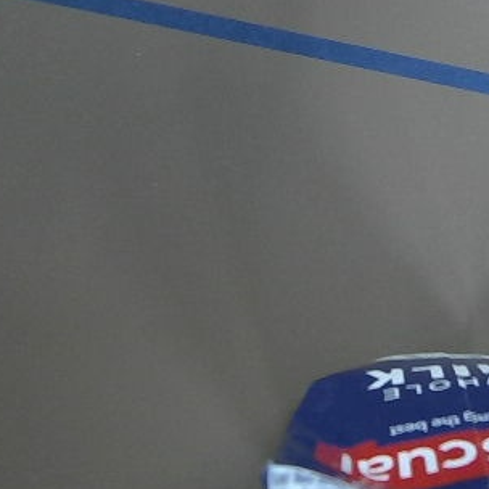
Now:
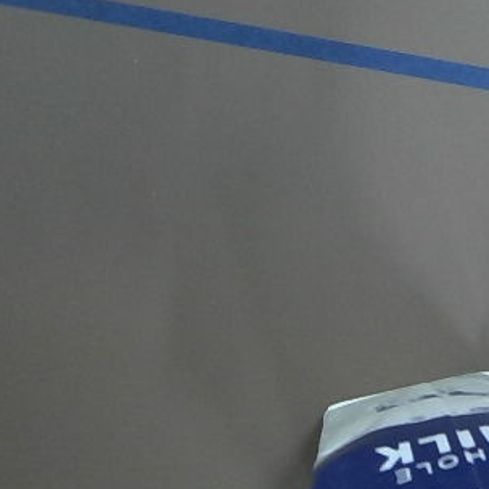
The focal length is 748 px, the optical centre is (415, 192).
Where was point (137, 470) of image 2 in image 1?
[133, 450]
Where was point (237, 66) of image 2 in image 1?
[237, 62]
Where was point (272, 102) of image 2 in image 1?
[270, 98]
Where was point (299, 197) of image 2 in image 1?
[295, 191]
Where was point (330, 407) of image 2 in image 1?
hidden
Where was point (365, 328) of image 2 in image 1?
[356, 319]
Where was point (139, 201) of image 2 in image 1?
[138, 192]
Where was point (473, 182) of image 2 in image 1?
[463, 181]
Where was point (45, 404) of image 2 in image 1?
[45, 386]
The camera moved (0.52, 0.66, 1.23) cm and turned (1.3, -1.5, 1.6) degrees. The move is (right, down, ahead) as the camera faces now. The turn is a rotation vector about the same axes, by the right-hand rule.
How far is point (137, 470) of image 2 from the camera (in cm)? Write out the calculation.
Match in image 1: (133, 450)
Lens distortion: small
Corrected for the turn = (133, 450) rotated by (-1.3, 1.5, -1.6) degrees = (160, 474)
Parallax in x = 160 − 137 = 23 px
Pixels from centre = 160 − 415 = -255 px
Depth = (focal length × move right − pixels from centre × move ahead) ÷ parallax = (748 × 0.52 − (-255) × 1.23) ÷ 23 = (388.96 − (-313.65)) ÷ 23 = 702.61 ÷ 23 = 30.5 cm
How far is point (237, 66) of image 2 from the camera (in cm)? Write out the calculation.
Match in image 1: (237, 62)
Lens distortion: small
Corrected for the turn = (237, 62) rotated by (-1.3, 1.5, -1.6) degrees = (255, 85)
Parallax in y = 85 − 66 = 19 px
Pixels from centre = 85 − 192 = -107 px
Depth = (focal length × move down − pixels from centre × move ahead) ÷ parallax = (748 × 0.66 − (-107) × 1.23) ÷ 19 = (493.68 − (-131.61)) ÷ 19 = 625.29 ÷ 19 = 32.9 cm
